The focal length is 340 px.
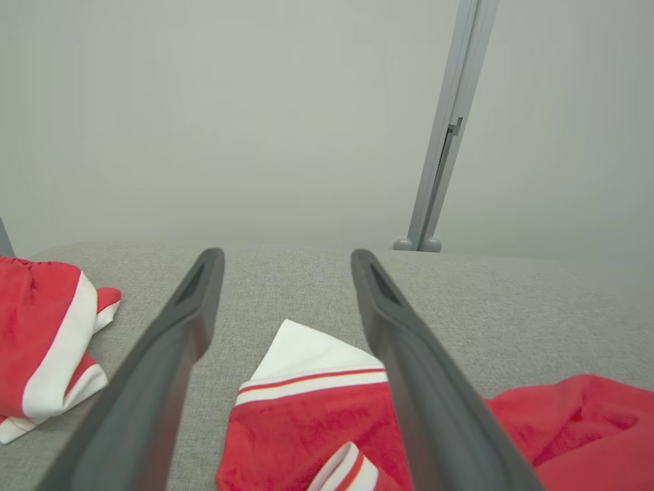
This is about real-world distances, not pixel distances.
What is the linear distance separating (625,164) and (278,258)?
2.492ft

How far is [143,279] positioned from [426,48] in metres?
0.586

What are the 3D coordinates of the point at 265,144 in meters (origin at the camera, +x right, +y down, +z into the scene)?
(-0.123, -0.200, 0.651)

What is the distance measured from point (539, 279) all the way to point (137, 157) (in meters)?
0.715

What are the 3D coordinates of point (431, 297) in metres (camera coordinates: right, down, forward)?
(0.106, 0.053, 0.353)

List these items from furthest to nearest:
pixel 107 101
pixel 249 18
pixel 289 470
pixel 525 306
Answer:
pixel 107 101 > pixel 249 18 > pixel 525 306 > pixel 289 470

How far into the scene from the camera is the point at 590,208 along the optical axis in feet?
2.493

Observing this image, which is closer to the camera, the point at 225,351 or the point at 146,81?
the point at 225,351

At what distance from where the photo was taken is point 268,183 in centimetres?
68.8

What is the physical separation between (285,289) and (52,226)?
705 mm

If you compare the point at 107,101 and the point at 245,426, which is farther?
the point at 107,101

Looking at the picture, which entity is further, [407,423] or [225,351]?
[225,351]

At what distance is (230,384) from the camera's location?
235 mm

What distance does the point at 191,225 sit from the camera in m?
0.726

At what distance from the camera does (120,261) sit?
376mm

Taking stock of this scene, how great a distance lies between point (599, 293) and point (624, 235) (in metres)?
0.549

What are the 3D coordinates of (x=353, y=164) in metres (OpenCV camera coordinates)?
(0.053, -0.164, 0.677)

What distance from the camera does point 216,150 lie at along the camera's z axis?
651 mm

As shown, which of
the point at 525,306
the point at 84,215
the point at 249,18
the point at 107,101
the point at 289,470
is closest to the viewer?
the point at 289,470

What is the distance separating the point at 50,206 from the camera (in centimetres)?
69.1

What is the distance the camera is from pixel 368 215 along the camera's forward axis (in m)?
0.734

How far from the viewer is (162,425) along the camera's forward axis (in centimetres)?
6.0

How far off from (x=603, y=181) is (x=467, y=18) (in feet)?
1.480
